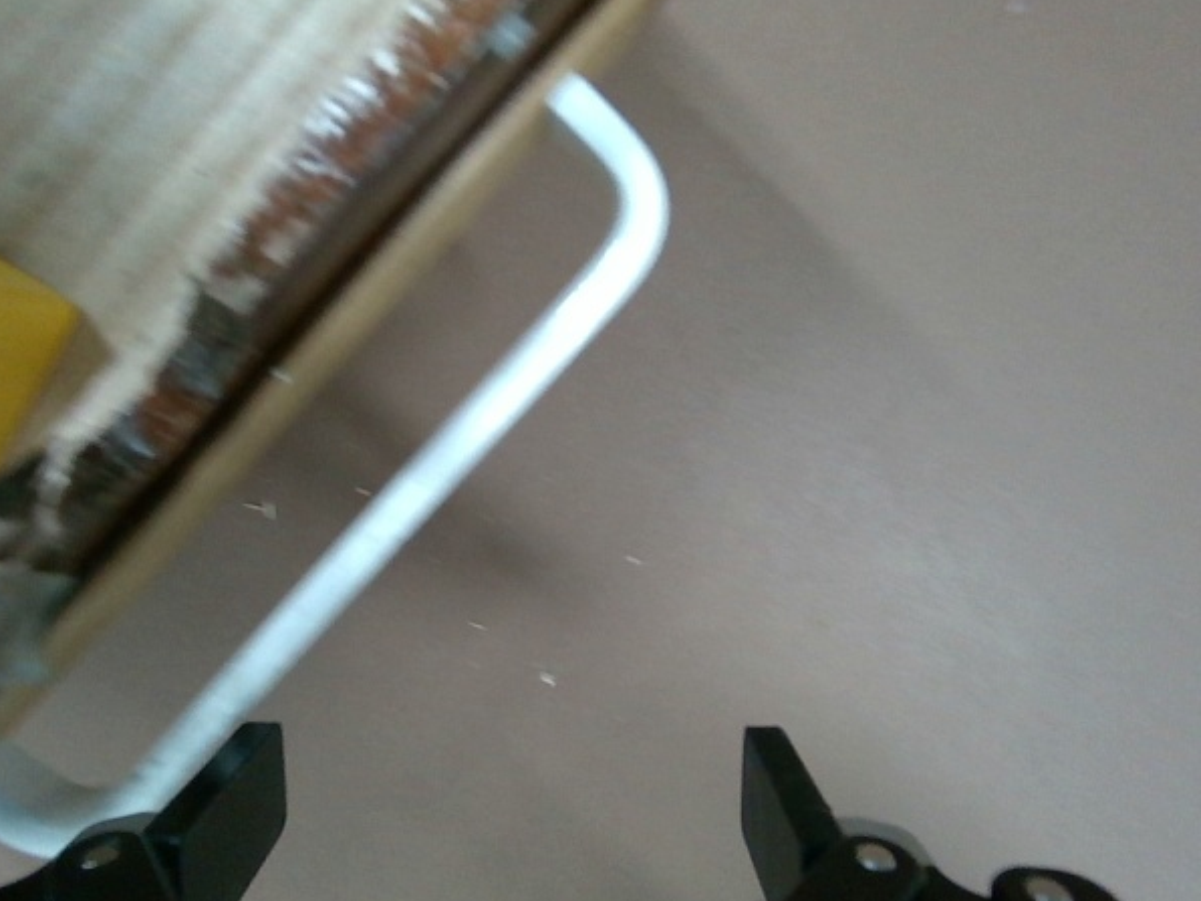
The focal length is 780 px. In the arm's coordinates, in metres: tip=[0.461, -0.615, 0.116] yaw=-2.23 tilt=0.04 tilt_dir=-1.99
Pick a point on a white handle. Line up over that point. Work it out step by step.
White handle: pixel (13, 795)
Where the gripper would land: (522, 614)
Offset right in the picture ≈ -0.089 m
Offset up in the picture ≈ 0.008 m, after correcting for the viewing angle (in raw pixels, the point is below the landing spot)
Picture right, in the arm's axes = (cos(yaw), sin(yaw)) = (cos(-2.23), sin(-2.23)) = (-0.612, -0.790)
Picture up, in the arm's axes = (-sin(yaw), cos(yaw)) = (0.790, -0.612)
Move = offset right × picture right + offset up × picture up = -0.089 × (-0.612, -0.790) + 0.008 × (0.790, -0.612) = (0.061, 0.065) m
Goal = tip + move = (0.461, -0.615) + (0.061, 0.065) = (0.522, -0.550) m
Length of the move = √(0.061² + 0.065²) = 0.089 m
Lined up already (within 0.02 m)? 0.089 ≥ 0.02, so no
